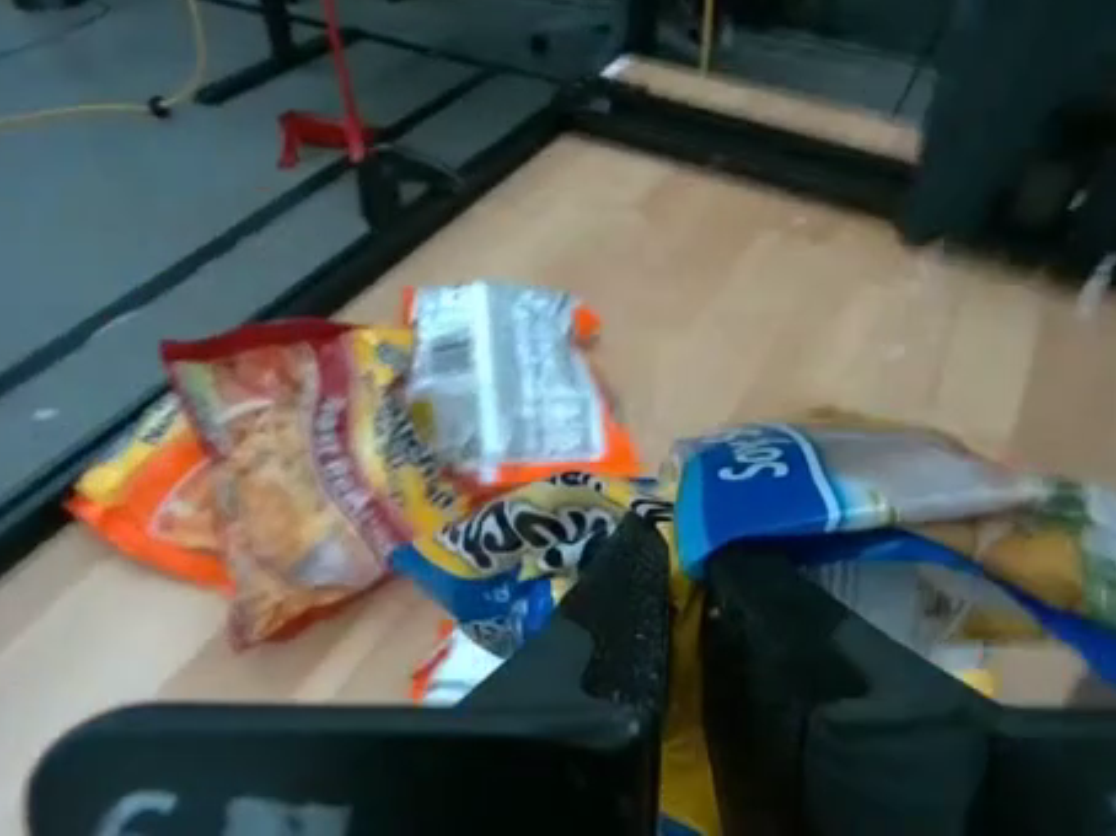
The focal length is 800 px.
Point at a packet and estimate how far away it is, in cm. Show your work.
Position in the image: (335, 488)
Edge pixels: (218, 491), (426, 441)
Apparent span = √((426 - 218)² + (491 - 441)²) = 214 px
Actual span ≈ 8.6 cm
Depth = focal length · actual span / apparent span = 800 · 8.6 / 214 = 32.1 cm
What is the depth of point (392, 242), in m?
0.52
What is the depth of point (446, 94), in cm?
264.2
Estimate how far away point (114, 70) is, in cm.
264.0
